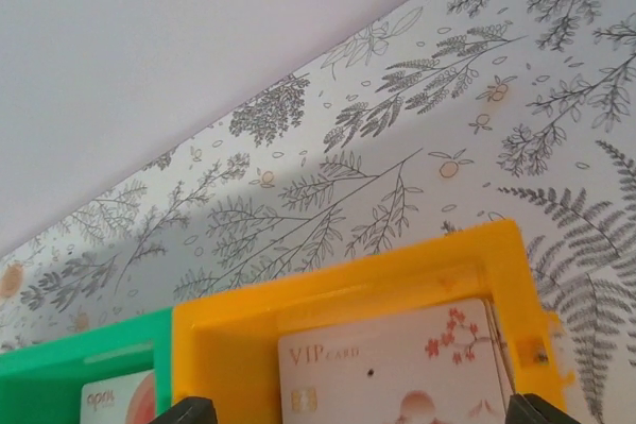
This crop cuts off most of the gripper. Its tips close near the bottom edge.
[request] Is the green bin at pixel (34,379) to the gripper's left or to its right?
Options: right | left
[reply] left
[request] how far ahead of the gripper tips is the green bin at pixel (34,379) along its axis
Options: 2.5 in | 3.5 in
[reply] 3.5 in
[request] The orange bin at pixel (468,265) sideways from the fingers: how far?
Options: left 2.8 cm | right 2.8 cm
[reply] right 2.8 cm
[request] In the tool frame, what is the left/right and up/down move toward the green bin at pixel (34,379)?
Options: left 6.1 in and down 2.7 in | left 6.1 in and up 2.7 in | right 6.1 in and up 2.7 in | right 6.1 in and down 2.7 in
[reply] left 6.1 in and down 2.7 in
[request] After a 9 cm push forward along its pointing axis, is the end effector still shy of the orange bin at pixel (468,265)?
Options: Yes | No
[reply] No
